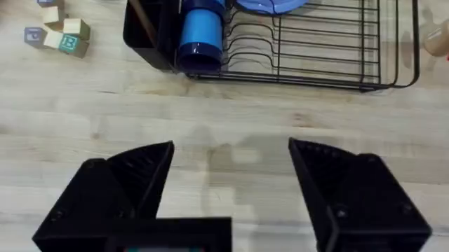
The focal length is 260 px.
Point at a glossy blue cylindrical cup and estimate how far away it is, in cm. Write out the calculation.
Location: (200, 50)
Edge pixels: (182, 34), (222, 36)
Size in the image = sqrt((222 - 182)**2 + (36 - 34)**2) = 40 px
True size ~ 6.5 cm
Depth = focal length * true size / size in the image = 260 * 6.5 / 40 = 42.2 cm
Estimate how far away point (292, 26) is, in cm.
51.0
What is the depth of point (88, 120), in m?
0.477
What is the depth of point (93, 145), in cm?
47.1
